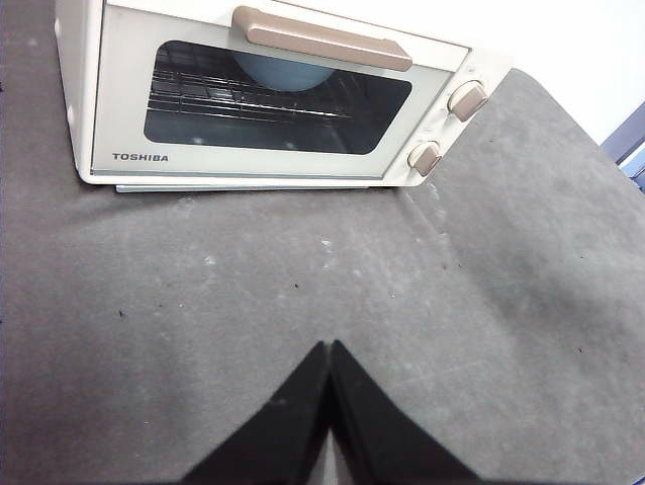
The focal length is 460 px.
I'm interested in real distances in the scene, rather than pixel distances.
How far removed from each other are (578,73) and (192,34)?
1.43 meters

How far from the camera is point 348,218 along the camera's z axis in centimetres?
51.1

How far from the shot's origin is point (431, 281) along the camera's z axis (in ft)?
1.64

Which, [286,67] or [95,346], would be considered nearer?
[95,346]

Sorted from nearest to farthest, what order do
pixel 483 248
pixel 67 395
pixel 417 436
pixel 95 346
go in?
1. pixel 417 436
2. pixel 67 395
3. pixel 95 346
4. pixel 483 248

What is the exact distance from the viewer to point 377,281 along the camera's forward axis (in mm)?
467

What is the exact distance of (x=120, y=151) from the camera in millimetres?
359

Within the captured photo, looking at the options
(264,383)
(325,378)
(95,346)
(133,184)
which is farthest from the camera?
(133,184)

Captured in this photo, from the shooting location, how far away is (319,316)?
411mm

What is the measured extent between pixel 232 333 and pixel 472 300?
0.914 ft

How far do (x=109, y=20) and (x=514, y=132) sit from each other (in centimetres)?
75.5

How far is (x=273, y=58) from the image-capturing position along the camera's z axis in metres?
0.34

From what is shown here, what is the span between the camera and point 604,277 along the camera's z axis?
0.66 meters

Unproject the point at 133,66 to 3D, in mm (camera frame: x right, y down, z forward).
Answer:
(-124, -116, 306)

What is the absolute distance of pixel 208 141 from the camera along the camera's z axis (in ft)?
1.27

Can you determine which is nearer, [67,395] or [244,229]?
[67,395]

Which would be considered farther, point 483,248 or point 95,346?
point 483,248

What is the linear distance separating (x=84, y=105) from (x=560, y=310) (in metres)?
0.55

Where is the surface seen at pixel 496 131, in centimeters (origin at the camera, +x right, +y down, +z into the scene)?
(31.4, -20.0, 82.5)

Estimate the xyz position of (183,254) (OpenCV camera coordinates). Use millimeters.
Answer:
(-118, 10, 394)

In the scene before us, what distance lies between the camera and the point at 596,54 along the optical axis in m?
1.34

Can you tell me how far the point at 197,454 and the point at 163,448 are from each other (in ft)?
0.07

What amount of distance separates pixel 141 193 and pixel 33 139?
0.10 metres
